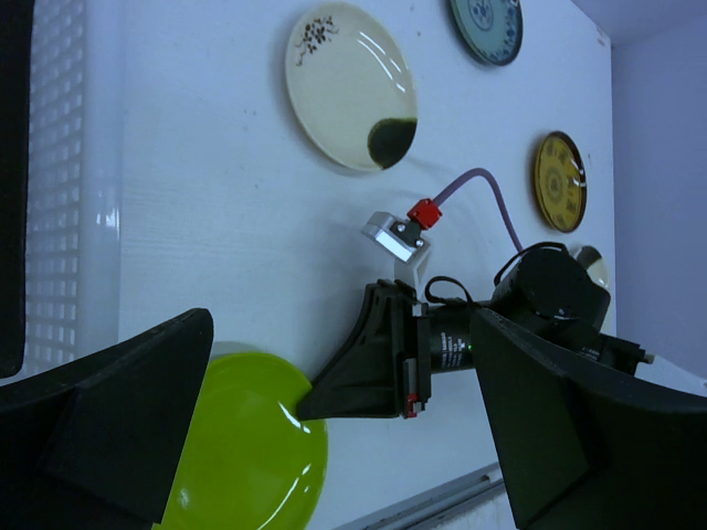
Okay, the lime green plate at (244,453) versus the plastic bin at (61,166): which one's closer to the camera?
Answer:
the plastic bin
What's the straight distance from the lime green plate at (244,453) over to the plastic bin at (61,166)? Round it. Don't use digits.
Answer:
nine inches
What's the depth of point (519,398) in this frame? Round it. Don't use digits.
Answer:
four inches
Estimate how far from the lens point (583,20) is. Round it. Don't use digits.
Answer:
twenty-eight inches
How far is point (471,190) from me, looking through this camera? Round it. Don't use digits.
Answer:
twenty inches
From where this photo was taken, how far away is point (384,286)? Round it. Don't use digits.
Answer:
thirteen inches
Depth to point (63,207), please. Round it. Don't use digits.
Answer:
seven inches
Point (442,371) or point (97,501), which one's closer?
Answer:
point (97,501)
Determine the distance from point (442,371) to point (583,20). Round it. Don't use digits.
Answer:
twenty-seven inches
